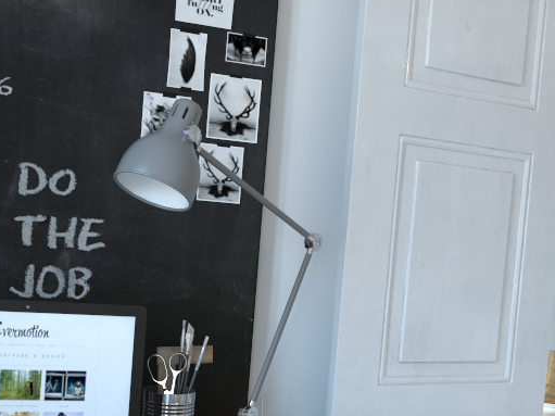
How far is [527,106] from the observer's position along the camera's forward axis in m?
2.47

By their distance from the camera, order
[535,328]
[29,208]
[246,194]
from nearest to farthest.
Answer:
[29,208] → [246,194] → [535,328]

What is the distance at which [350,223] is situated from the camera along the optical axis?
2.24m

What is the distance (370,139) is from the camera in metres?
2.26

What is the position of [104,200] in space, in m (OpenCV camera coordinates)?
(-0.38, -0.01, 2.20)

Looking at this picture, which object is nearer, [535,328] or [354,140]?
[354,140]

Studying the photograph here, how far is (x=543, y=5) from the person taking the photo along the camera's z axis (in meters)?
2.49

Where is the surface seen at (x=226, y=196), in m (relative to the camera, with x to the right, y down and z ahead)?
(-0.12, -0.03, 2.28)

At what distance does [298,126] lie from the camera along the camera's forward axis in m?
2.39

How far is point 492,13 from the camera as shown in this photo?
241cm

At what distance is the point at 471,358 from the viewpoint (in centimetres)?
242

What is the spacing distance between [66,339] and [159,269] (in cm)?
41

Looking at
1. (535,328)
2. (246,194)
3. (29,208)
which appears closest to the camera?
(29,208)

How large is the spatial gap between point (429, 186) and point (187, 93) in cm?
62

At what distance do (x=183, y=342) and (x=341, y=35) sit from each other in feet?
2.87

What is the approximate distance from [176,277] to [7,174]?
43 centimetres

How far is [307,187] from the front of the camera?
2398 mm

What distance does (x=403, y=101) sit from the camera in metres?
2.30

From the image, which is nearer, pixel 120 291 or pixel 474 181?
pixel 120 291

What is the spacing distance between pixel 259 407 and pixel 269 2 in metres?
0.97

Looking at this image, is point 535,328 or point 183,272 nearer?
point 183,272

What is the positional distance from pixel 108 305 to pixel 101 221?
36 cm

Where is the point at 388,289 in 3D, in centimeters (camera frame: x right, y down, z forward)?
(27, 20, 230)
